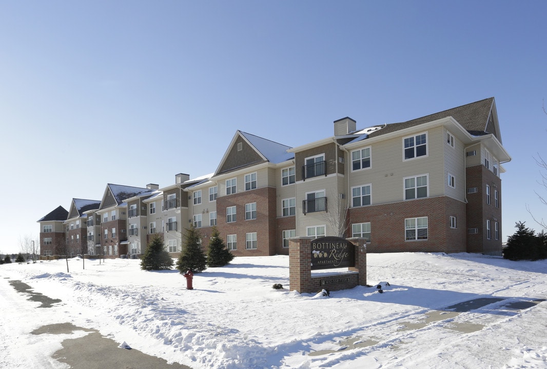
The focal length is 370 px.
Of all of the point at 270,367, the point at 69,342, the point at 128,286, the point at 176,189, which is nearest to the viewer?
the point at 270,367

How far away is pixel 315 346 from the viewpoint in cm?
679

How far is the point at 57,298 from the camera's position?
14.1m

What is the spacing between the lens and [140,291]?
14391 millimetres

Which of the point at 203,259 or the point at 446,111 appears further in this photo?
the point at 446,111

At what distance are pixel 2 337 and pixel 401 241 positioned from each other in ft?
69.1

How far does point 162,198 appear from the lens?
48.9 metres

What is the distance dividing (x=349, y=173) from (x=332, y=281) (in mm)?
15315

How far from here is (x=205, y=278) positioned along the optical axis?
19.7m

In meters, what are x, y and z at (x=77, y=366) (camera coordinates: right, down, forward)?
(-3.20, 2.98, 6.07)

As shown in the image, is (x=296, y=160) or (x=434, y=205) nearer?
(x=434, y=205)

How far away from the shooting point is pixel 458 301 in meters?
11.2

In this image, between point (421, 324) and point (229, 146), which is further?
point (229, 146)

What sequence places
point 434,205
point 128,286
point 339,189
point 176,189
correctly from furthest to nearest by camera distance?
point 176,189 > point 339,189 > point 434,205 > point 128,286

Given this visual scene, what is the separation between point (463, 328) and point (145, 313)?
7.32 metres

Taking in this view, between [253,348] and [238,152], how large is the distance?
3136 cm

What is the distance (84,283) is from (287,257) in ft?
48.1

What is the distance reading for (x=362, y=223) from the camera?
26047 millimetres

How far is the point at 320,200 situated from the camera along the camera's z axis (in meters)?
27.7

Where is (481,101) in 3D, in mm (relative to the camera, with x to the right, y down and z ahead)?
(15863, -6334, 28406)

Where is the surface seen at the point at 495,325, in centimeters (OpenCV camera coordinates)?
(473, 300, 793)

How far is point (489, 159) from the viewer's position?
1101 inches

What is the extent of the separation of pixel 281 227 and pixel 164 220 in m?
21.3
